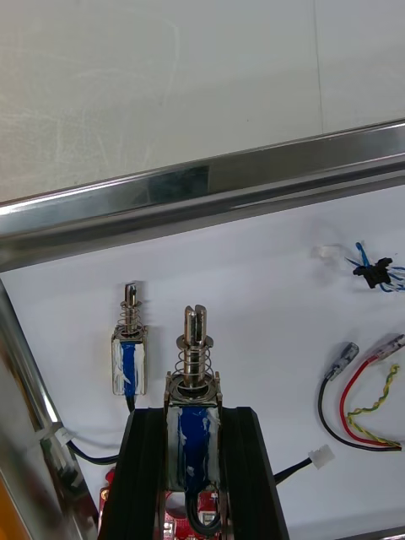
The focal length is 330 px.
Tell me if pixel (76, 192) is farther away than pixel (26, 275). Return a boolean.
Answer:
false
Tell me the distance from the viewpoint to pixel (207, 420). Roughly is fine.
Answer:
approximately 9 cm
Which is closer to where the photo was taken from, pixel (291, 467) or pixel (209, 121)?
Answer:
pixel (209, 121)
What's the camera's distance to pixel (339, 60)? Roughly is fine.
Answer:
approximately 14 cm
